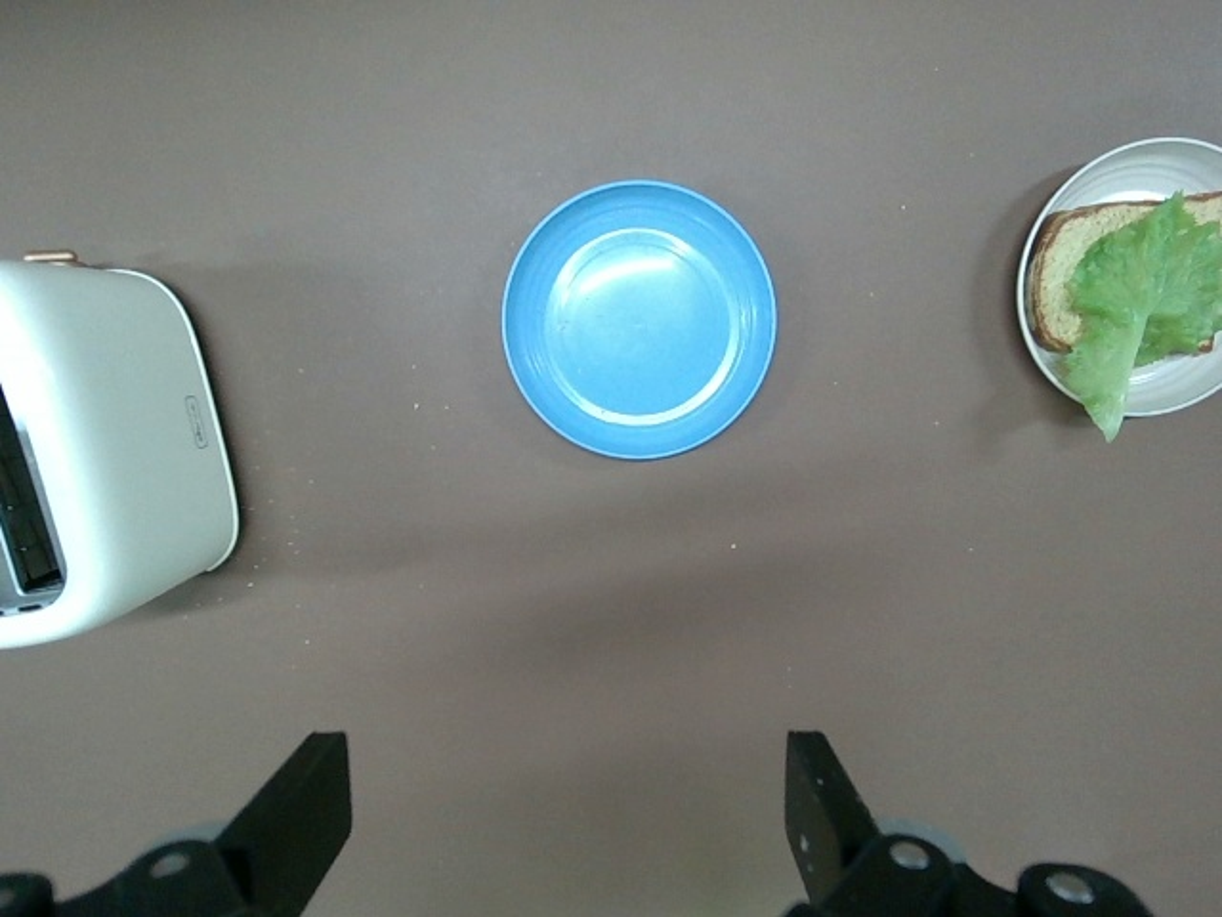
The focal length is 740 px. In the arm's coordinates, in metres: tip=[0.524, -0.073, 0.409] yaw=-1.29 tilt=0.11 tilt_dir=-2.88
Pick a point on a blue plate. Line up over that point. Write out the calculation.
Blue plate: pixel (638, 329)
Going straight down, the gripper lands at: (604, 442)
Gap right in the picture ≈ 0.028 m
Gap up in the picture ≈ 0.082 m
Picture right, in the arm's axes = (cos(yaw), sin(yaw)) = (cos(-1.29), sin(-1.29)) = (0.277, -0.961)
Picture up, in the arm's axes = (-sin(yaw), cos(yaw)) = (0.961, 0.277)
Move = gap right × picture right + gap up × picture up = 0.028 × (0.277, -0.961) + 0.082 × (0.961, 0.277) = (0.087, -0.004) m
New position = tip + move = (0.524, -0.073) + (0.087, -0.004) = (0.611, -0.077) m
Length of the move = √(0.087² + (-0.004)²) = 0.087 m
Lined up to begin with (within 0.02 m)? 0.087 ≥ 0.02, so no
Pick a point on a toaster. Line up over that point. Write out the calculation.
Toaster: pixel (117, 478)
Going straight down, the gripper lands at: (604, 442)
Gap right in the picture ≈ -0.287 m
Gap up in the picture ≈ 0.006 m, after correcting for the viewing angle (in raw pixels, the point is below the landing spot)
Picture right, in the arm's axes = (cos(yaw), sin(yaw)) = (cos(-1.29), sin(-1.29)) = (0.277, -0.961)
Picture up, in the arm's axes = (-sin(yaw), cos(yaw)) = (0.961, 0.277)
Move = gap right × picture right + gap up × picture up = -0.287 × (0.277, -0.961) + 0.006 × (0.961, 0.277) = (-0.074, 0.277) m
New position = tip + move = (0.524, -0.073) + (-0.074, 0.277) = (0.450, 0.204) m
Length of the move = √((-0.074)² + 0.277²) = 0.287 m
Lined up to begin with (within 0.02 m)? 0.287 ≥ 0.02, so no
